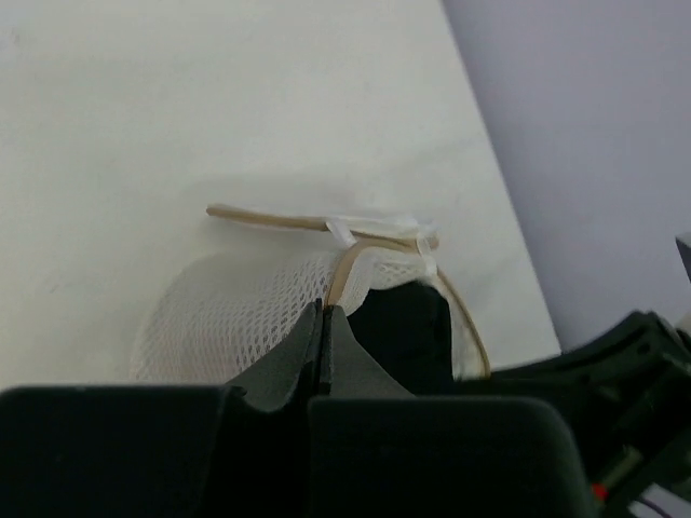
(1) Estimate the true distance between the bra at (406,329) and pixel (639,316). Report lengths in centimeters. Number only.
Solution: 13.5
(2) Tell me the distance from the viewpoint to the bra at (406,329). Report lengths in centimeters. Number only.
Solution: 23.6
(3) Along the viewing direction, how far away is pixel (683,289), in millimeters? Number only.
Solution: 546
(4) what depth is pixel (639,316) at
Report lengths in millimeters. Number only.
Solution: 240
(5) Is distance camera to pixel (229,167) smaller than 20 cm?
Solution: no
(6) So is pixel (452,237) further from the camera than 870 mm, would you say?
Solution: no
